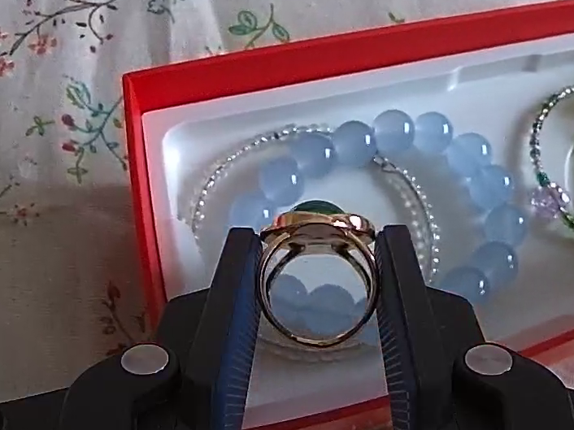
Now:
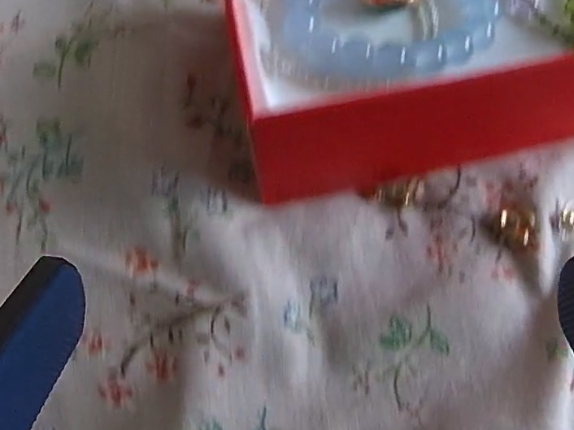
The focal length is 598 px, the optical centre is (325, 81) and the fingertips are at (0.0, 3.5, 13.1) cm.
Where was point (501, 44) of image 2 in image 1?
[525, 276]
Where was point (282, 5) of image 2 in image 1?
[220, 222]
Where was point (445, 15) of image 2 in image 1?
[451, 225]
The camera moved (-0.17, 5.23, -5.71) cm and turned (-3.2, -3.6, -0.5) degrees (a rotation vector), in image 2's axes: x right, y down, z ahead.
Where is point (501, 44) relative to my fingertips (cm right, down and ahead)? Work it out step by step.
Same point in image 1: (525, 276)
Lens distortion: large, but it has little effect on this depth
Without the rotation = (525, 276) rotated by (3.2, 3.6, 0.5) degrees = (562, 246)
Shift in y = 246 − 44 = 202 px
Pixels from centre = 246 − 81 = 165 px
Depth = (focal length × move down − pixels from centre × move ahead) / shift = (598 × 5.23 − 165 × (-5.71)) / 202 = (3127.54 − (-942.15)) / 202 = 4069.69 / 202 = 20.1 cm
Right of the camera ≈ 6.1 cm
Down from the camera ≈ -1.3 cm
From the fingertips = (right, down, depth) − fingertips = (6.1, -1.3, 20.1) − (0.0, 3.5, 13.1) = (6.1, -4.8, 7.0) cm
Would closing now pinch that exact spot? no
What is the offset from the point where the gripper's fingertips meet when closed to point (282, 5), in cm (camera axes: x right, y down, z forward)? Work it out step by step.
Same point in image 1: (220, 222)
Lens distortion: small
Without the rotation = (220, 222) rotated by (3.2, 3.6, 0.5) degrees = (258, 185)
Shift in y = 185 − 5 = 180 px
Pixels from centre = 185 − 81 = 104 px
Depth = (focal length × move down − pixels from centre × move ahead) / shift = (598 × 5.23 − 104 × (-5.71)) / 180 = (3127.54 − (-593.84)) / 180 = 3721.38 / 180 = 20.7 cm
Right of the camera = (x − centre x) × depth / focal length = (282 − 325) × 20.7 / 598 = -1.5 cm
Down from the camera = (y − centre y) × depth / focal length = (5 − 81) × 20.7 / 598 = -2.6 cm
From the fingertips = (right, down, depth) − fingertips = (-1.5, -2.6, 20.7) − (0.0, 3.5, 13.1) = (-1.5, -6.1, 7.6) cm
Would closing now pinch that exact spot? no
